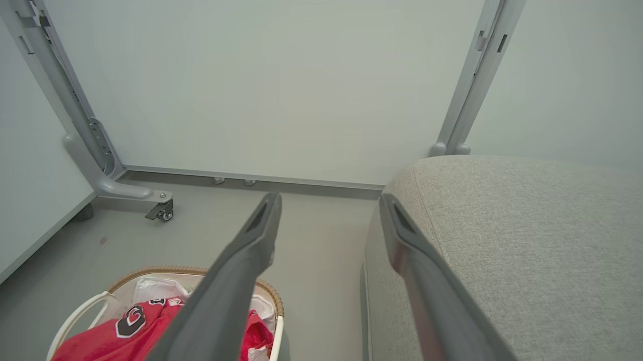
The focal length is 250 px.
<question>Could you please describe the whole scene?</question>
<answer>Two dark gripper fingers reach into view above a grey floor, with white panels in metal frames standing behind them. On the left is a basket holding red and white fabric, and on the right is a large piece of furniture covered in light grey-beige fabric. A caster wheel is visible on the foot of one of the panel frames.</answer>
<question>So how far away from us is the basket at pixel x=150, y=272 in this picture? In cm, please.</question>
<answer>42.1 centimeters</answer>
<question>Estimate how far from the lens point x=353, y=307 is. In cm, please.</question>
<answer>53.6 centimeters</answer>
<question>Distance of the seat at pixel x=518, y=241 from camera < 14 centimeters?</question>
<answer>no</answer>
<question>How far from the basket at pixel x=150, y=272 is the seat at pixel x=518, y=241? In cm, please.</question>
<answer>53.7 centimeters</answer>
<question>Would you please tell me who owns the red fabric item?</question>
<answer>I'm sorry, but the photo can't tell me who owns it.</answer>
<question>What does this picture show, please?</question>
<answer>It shows a gripper's view of a basket with red and white fabric in it, beside a light upholstered piece of furniture and in front of white framed panels.</answer>
